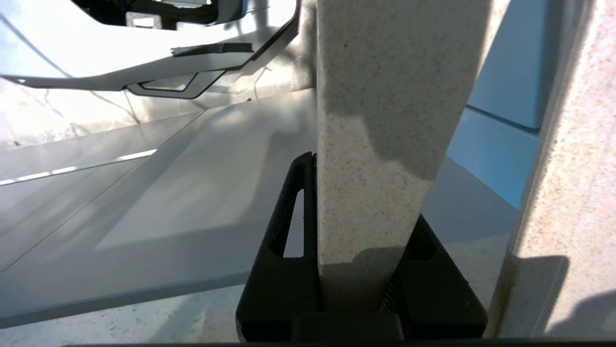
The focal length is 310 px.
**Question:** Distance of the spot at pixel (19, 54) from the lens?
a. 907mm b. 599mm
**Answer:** b

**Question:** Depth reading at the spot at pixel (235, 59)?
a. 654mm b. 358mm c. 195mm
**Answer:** a

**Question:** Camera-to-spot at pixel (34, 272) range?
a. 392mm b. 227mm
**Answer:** b

